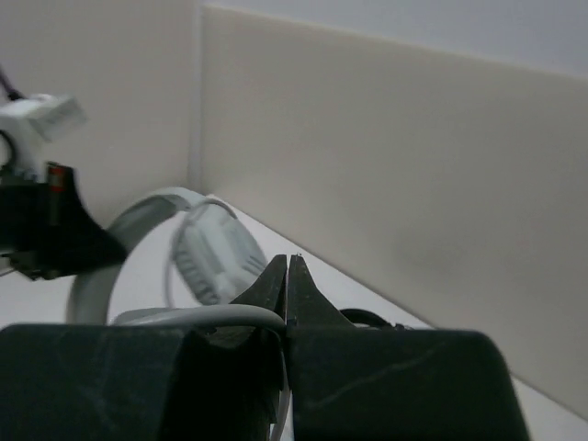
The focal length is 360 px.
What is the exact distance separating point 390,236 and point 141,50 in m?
0.64

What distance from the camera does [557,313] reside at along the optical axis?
61.5 centimetres

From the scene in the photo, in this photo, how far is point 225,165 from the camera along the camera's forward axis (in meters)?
0.96

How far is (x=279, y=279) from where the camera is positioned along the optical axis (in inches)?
4.45

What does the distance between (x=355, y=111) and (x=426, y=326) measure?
0.47m

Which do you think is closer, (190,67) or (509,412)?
(509,412)

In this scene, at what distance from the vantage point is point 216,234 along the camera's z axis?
0.30 metres

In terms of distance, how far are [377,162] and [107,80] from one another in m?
0.56

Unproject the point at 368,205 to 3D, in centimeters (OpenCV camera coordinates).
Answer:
(13.9, -2.6, 75.3)

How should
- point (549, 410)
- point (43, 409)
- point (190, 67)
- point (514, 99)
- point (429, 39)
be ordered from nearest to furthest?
point (43, 409)
point (514, 99)
point (429, 39)
point (549, 410)
point (190, 67)

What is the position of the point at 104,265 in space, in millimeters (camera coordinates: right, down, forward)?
(-199, 47, 360)

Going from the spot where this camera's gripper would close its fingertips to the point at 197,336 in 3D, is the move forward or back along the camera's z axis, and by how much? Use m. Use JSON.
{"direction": "back", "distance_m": 0.112}

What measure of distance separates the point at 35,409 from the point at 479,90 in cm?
65.2

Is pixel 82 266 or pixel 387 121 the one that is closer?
pixel 82 266

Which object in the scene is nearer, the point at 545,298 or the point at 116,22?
the point at 545,298

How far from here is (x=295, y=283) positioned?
0.11 m

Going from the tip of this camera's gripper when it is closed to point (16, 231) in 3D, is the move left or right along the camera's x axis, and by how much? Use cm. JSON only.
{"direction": "left", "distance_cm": 21.9}

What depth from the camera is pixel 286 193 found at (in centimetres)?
87.3

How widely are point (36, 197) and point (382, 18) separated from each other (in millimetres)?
594

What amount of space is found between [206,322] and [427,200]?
65.3 cm

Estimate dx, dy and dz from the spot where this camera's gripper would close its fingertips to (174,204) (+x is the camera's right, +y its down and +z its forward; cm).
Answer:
(-12.4, -3.3, 21.6)

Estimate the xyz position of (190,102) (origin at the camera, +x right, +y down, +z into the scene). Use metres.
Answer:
(-0.281, -0.291, 0.905)

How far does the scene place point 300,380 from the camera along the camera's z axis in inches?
1.22

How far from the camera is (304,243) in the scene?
0.90 metres

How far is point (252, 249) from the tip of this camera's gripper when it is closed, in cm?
16.1

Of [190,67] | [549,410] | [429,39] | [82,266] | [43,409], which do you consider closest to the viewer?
[43,409]

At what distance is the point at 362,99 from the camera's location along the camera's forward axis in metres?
0.68
